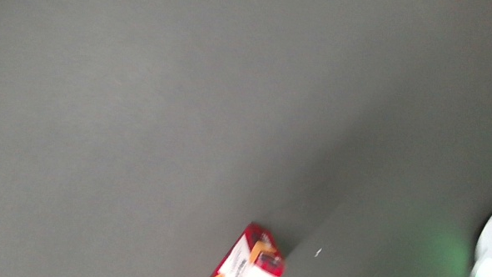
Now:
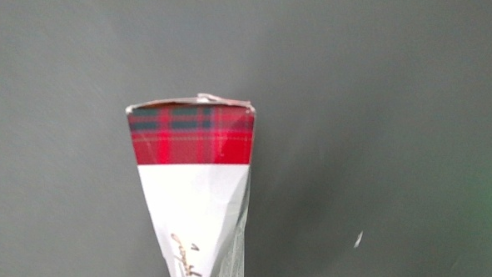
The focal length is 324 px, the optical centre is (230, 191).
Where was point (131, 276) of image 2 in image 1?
[191, 250]
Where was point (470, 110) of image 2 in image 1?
[395, 182]
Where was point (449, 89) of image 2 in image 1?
[383, 170]
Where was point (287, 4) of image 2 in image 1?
[292, 119]
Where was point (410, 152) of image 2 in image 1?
[355, 202]
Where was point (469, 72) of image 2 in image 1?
[395, 161]
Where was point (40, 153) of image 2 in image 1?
[155, 182]
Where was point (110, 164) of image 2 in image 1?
[189, 192]
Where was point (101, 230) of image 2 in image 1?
[179, 224]
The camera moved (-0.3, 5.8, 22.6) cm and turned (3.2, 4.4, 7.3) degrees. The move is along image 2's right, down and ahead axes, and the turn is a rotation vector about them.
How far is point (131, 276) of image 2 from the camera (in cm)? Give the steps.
Match in image 1: (191, 250)
Lens distortion: small
Without the rotation = (191, 250) rotated by (-3.2, -4.4, -7.3) degrees = (174, 276)
Disparity in x = 174 − 131 = 43 px
Pixels from centre = 174 − 230 = -56 px
Depth = (focal length × move right − pixels from centre × move ahead) / disparity = (324 × (-0.3) − (-56) × 22.6) / 43 = (-97.2 − (-1265.6)) / 43 = 1168.4 / 43 = 27.2 cm
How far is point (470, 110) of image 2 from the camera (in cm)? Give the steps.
Match in image 1: (395, 182)
Lens distortion: small
Without the rotation = (395, 182) rotated by (-3.2, -4.4, -7.3) degrees = (363, 181)
Disparity in x = 363 − 470 = -107 px
Pixels from centre = 363 − 230 = 133 px
Depth = (focal length × move right − pixels from centre × move ahead) / disparity = (324 × (-0.3) − 133 × 22.6) / (-107) = (-97.2 − 3005.8) / (-107) = -3103 / (-107) = 29.0 cm
